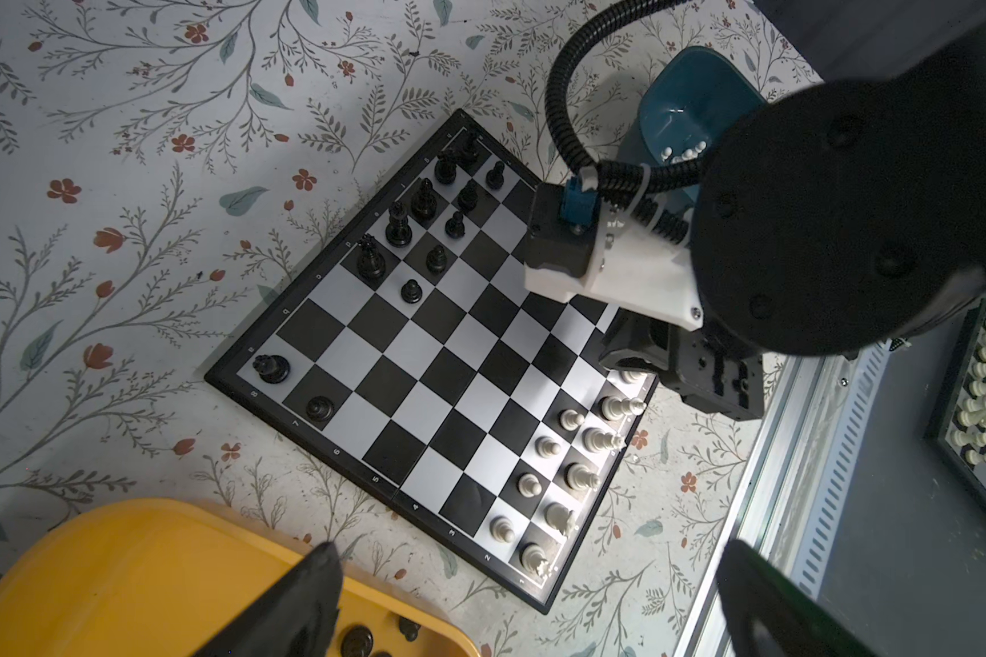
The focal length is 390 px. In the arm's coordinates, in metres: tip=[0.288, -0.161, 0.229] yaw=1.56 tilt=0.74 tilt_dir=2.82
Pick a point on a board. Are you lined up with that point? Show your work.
Board: pixel (451, 377)
Where the gripper would land if it went straight down: (449, 482)
Gap right in the picture ≈ -0.002 m
Gap up in the picture ≈ 0.073 m
Picture right, in the arm's axes = (cos(yaw), sin(yaw)) = (cos(1.56), sin(1.56)) = (0.011, 1.000)
Picture up, in the arm's axes = (-sin(yaw), cos(yaw)) = (-1.000, 0.011)
Move = gap right × picture right + gap up × picture up = -0.002 × (0.011, 1.000) + 0.073 × (-1.000, 0.011) = (-0.073, -0.001) m
New position = tip + move = (0.288, -0.161) + (-0.073, -0.001) = (0.215, -0.162) m
Distance to move = √((-0.073)² + (-0.001)²) = 0.073 m
Lined up (within 0.02 m)? 0.073 ≥ 0.02, so no
